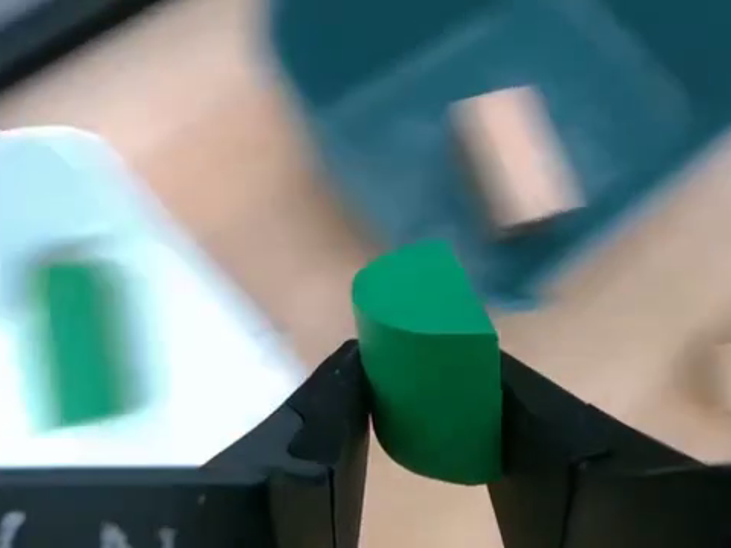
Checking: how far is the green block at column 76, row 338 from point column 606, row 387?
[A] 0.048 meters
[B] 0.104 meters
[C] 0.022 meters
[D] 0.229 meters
D
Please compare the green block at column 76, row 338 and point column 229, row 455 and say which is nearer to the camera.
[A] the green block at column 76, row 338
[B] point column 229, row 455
B
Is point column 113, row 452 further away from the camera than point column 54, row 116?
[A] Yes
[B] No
B
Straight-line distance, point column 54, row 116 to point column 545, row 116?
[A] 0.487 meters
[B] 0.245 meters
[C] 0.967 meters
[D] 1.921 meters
B
